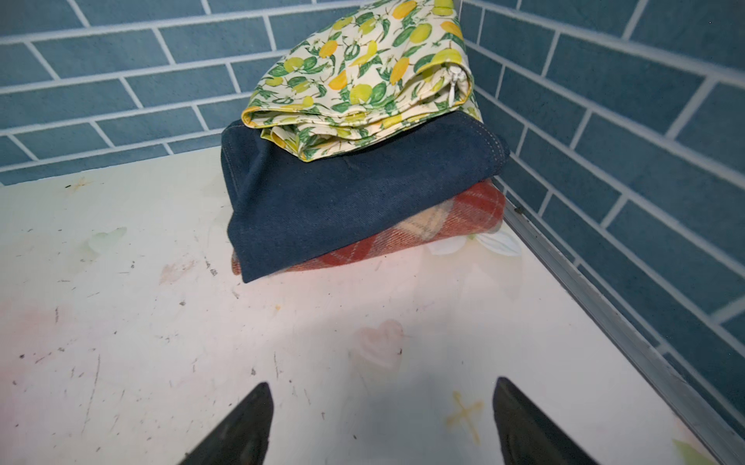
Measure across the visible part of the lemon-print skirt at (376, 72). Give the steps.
Actual size ≈ 18.8 cm
Endpoints: (248, 103), (465, 51)
Size in pixels = √((465 - 248)² + (103 - 51)²) = 223 px
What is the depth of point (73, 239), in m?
0.274
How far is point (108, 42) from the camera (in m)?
0.306
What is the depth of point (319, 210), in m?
0.188
